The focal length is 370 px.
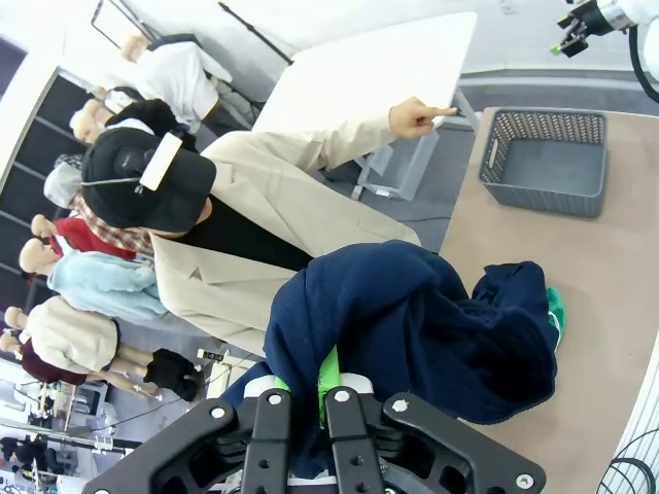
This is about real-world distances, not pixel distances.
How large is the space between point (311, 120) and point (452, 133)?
1040 millimetres

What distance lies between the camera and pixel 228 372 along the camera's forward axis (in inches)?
81.43

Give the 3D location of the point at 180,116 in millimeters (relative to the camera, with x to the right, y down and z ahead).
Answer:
(-1299, -1156, 2920)

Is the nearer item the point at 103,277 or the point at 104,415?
the point at 103,277

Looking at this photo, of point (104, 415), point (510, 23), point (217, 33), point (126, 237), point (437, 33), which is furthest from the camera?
point (104, 415)

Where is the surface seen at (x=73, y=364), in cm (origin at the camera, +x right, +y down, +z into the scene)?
(-189.5, 84.0, 220.8)

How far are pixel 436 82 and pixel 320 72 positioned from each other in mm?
718

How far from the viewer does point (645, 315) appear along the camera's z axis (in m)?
0.571

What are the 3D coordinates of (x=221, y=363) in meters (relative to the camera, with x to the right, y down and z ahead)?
(-0.648, 0.671, 2.092)

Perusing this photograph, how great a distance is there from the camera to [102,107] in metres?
2.213

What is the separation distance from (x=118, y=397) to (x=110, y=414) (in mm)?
323

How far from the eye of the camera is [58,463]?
4202 millimetres

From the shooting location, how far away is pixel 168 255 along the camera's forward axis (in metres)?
0.658

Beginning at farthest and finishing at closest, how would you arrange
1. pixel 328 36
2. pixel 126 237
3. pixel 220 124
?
pixel 220 124 → pixel 328 36 → pixel 126 237

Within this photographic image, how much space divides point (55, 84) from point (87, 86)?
0.664 m

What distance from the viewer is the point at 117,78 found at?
177.43 inches

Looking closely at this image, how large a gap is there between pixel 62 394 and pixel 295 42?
4.689 metres

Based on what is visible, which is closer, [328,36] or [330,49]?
[330,49]

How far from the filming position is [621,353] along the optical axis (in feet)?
1.914

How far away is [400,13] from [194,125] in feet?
6.604

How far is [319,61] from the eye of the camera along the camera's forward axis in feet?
5.687

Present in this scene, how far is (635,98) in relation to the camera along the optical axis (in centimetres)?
139.7
